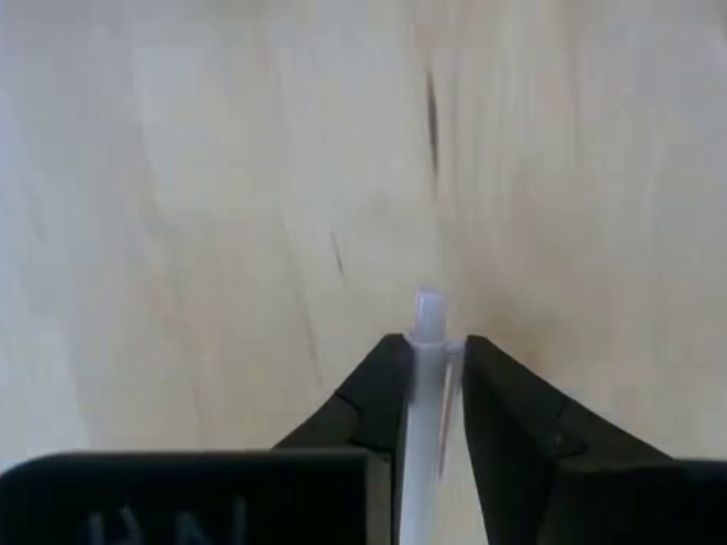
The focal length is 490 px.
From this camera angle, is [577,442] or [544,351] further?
[544,351]

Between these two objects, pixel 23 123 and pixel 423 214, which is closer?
pixel 423 214

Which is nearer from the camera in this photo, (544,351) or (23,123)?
(544,351)

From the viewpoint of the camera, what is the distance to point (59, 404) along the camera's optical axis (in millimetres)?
186

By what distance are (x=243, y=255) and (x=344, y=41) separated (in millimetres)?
76

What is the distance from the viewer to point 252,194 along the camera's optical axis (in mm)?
164

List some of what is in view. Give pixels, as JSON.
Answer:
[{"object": "pale pencil", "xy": [424, 397]}]

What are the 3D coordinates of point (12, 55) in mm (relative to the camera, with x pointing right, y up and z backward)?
(-122, 76, -179)

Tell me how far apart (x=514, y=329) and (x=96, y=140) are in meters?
0.155

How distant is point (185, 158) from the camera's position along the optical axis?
16.8cm

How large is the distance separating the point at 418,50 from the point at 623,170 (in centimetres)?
7.1

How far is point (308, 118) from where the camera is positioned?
0.521 ft

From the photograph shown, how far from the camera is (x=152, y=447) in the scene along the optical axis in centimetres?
18.0

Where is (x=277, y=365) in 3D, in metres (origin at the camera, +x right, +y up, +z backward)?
(-0.029, -0.031, -0.167)

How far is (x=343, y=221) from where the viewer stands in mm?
159

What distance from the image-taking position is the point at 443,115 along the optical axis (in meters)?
0.150

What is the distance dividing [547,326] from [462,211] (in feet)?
0.145

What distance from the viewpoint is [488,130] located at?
0.147 meters
